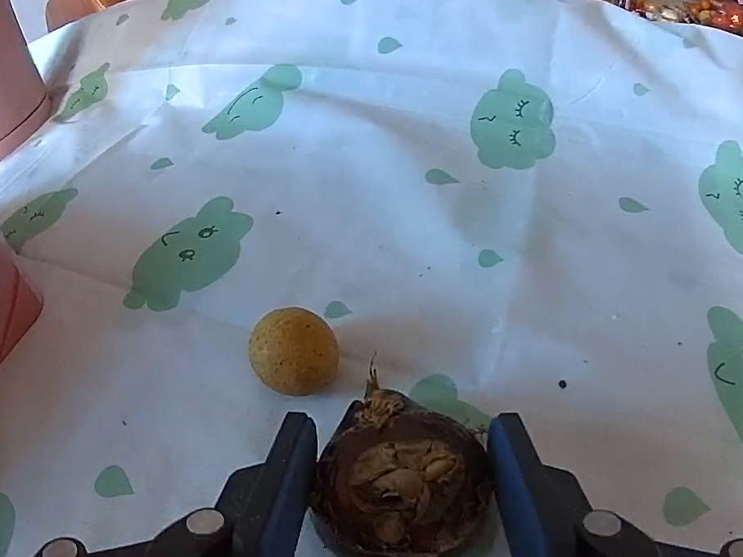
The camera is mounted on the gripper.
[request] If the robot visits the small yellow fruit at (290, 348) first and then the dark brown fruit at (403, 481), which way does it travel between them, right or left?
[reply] Right.
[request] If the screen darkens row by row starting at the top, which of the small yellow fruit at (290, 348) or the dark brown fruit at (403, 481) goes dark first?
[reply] The small yellow fruit.
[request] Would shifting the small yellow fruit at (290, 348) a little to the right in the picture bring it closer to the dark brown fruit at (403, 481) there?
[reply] Yes.
